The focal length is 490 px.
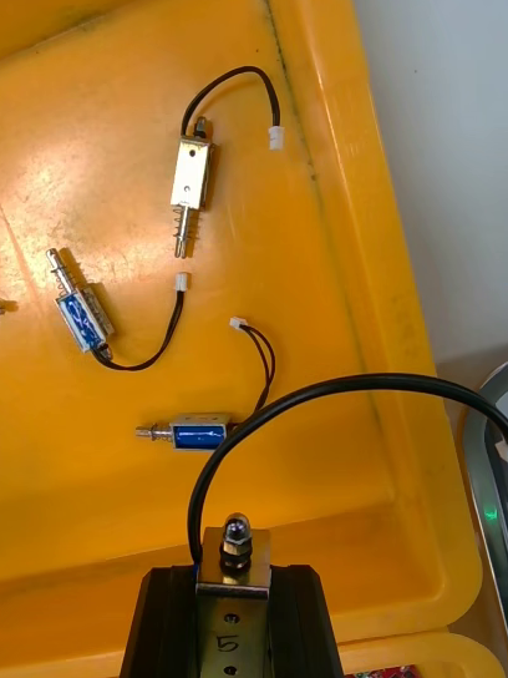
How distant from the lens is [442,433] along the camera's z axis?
0.184 metres

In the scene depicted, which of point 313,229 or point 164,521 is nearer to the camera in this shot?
point 313,229

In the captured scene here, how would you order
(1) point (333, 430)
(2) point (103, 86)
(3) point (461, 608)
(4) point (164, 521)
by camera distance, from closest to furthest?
(3) point (461, 608) → (2) point (103, 86) → (1) point (333, 430) → (4) point (164, 521)

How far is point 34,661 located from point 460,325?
26.6 cm

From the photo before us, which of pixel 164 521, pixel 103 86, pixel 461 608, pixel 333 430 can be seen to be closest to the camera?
pixel 461 608

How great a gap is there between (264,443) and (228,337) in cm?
6.1

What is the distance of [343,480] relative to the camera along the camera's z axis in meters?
0.264

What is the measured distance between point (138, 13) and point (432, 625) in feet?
0.963

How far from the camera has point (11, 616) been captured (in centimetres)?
26.9

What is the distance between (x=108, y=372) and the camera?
259mm

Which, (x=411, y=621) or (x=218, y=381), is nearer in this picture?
(x=411, y=621)

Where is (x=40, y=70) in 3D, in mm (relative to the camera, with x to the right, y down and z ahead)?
(-100, -125, 225)

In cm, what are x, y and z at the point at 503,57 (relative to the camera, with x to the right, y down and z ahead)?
(10.6, -11.9, 21.2)

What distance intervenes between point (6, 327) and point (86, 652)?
169mm

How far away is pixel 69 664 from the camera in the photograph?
0.747ft

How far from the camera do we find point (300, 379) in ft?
0.825

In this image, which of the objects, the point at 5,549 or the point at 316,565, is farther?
the point at 5,549

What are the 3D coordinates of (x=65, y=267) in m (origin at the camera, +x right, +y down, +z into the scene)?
(-0.094, -0.036, 0.240)

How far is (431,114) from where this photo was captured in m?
0.219

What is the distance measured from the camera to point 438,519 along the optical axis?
19.3cm

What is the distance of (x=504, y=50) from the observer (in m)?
0.211

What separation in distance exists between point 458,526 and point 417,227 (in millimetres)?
131

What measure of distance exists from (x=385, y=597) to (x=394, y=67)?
0.229 m
